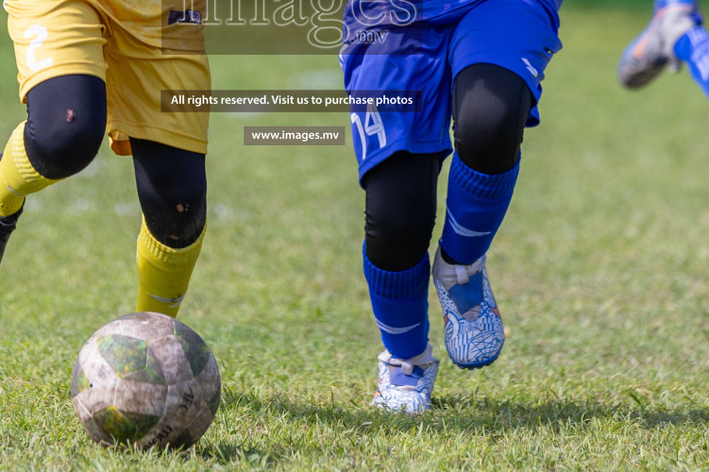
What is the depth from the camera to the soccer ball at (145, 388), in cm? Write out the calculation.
Edge pixels: (70, 379), (220, 379)
True size across the line of sight ≈ 30.5 cm
Size in pixels = 220 - 70 = 150 px
Focal length ≈ 3120 px
Distance = focal length × true size / size in pixels = 3120 × 30.5 / 150 = 634.4 cm
